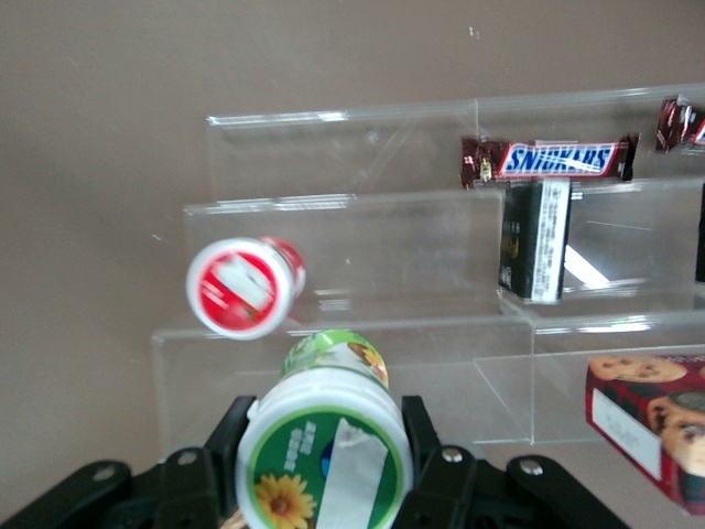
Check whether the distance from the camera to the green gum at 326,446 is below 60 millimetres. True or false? false
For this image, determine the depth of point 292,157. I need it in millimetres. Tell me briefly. From the lens, point 292,157 is about 393 millimetres away.
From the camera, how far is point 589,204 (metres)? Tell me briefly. Point 589,204 appears at a camera distance of 0.372 metres.
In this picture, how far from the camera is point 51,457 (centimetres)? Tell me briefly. Point 51,457 is at a depth of 42.3 centimetres.
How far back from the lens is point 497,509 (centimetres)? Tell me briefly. The camera sees point 497,509 at a depth of 9.4 centimetres.
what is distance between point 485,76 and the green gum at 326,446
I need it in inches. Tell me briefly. distance from point 485,76 to the green gum at 326,446 is roughly 14.5 inches
